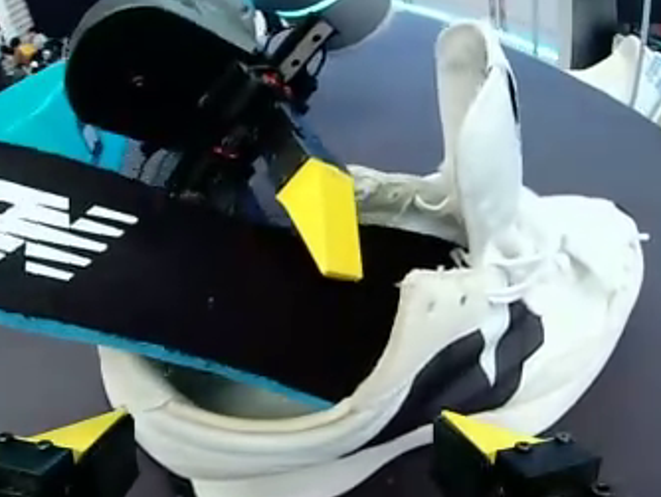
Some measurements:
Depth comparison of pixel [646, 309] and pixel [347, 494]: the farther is pixel [646, 309].
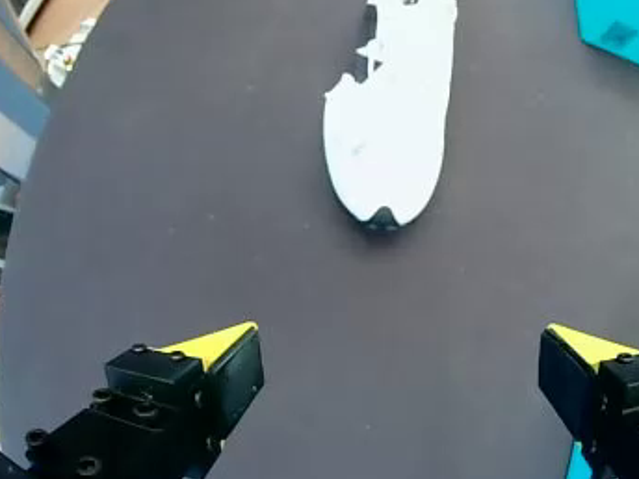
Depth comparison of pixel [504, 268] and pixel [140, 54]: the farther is pixel [140, 54].
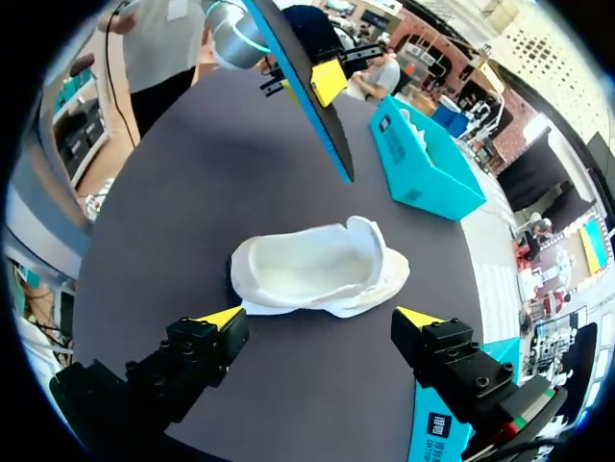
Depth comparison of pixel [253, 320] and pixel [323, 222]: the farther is pixel [323, 222].
